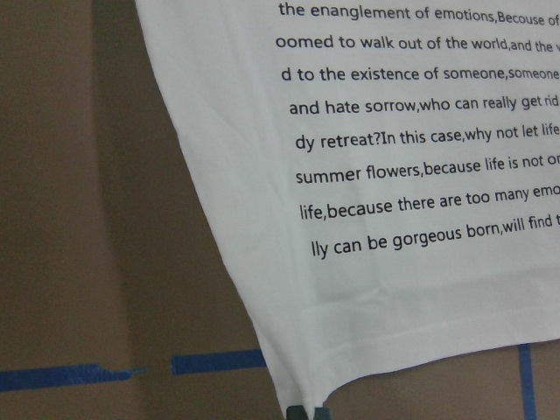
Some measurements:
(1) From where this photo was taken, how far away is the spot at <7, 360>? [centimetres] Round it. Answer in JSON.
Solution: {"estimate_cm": 20}
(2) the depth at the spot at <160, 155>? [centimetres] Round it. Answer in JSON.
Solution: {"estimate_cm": 23}
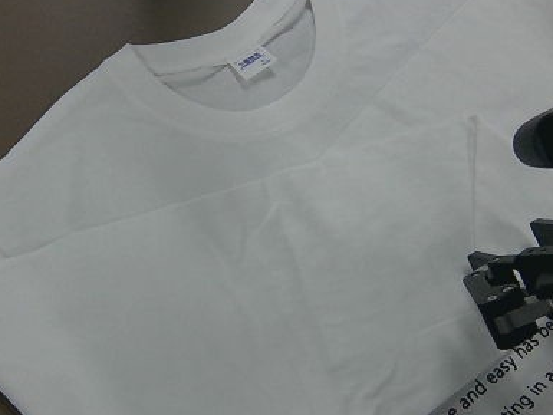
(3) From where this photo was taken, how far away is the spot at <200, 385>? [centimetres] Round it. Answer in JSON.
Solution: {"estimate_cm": 39}
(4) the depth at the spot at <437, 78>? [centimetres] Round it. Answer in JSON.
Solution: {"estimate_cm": 52}
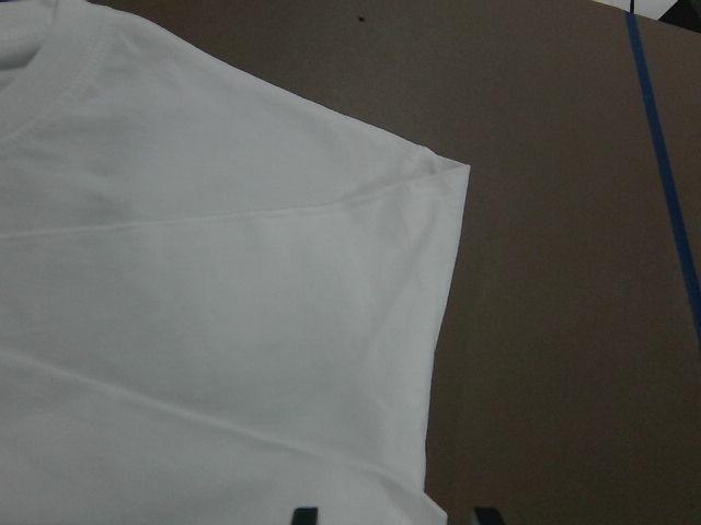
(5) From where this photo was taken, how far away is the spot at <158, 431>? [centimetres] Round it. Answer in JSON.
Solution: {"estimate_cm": 20}
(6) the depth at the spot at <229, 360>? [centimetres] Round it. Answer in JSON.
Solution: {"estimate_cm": 21}
